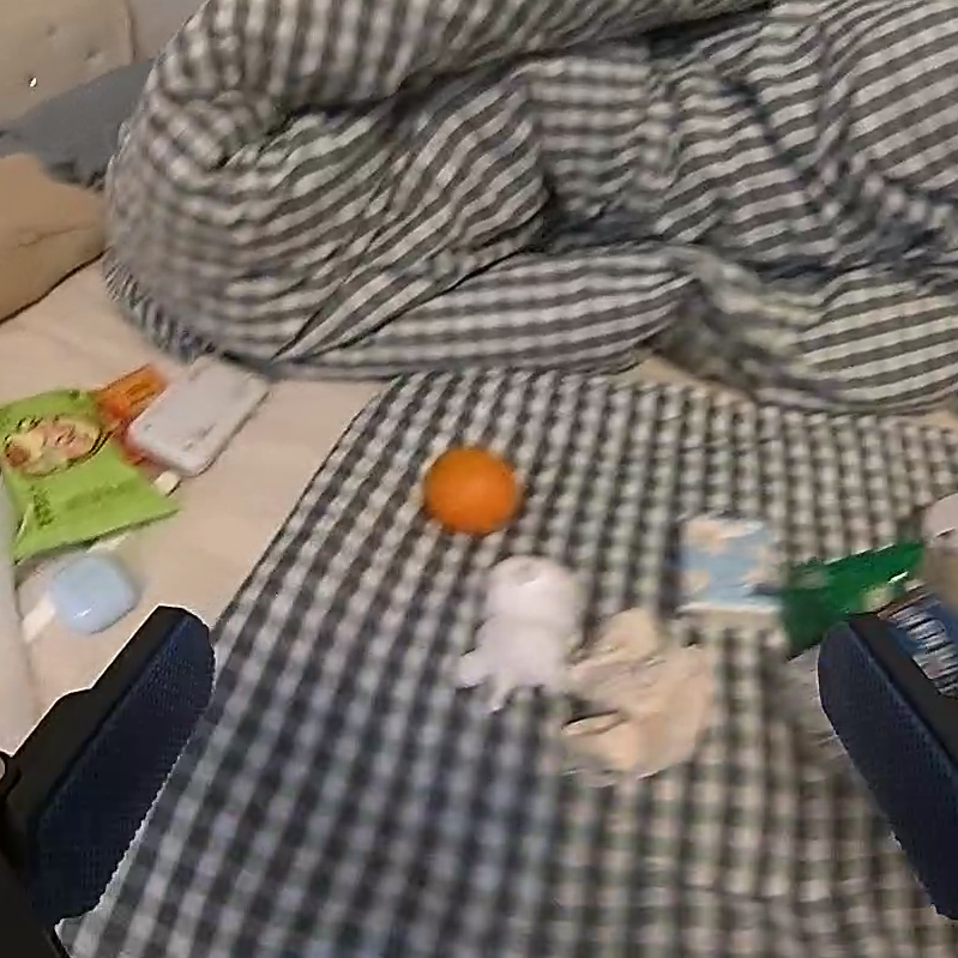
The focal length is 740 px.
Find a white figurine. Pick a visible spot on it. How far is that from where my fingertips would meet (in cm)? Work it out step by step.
Where the fingertips would meet: pixel (513, 598), depth ~ 13.1 cm
White figurine: pixel (531, 603), depth ~ 34.5 cm
Forward = object depth - fingertip depth = 34.5 - 13.1 = 21.4 cm
Right of the fingertips ~ 0.9 cm
Down from the fingertips ~ 6.0 cm
Total distance = sqrt(forward**2 + right**2 + down**2) = sqrt(21.4**2 + 0.9**2 + 6.0**2) = 22.2 cm
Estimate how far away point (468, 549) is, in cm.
42.6
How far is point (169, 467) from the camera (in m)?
0.467
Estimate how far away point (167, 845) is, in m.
0.250
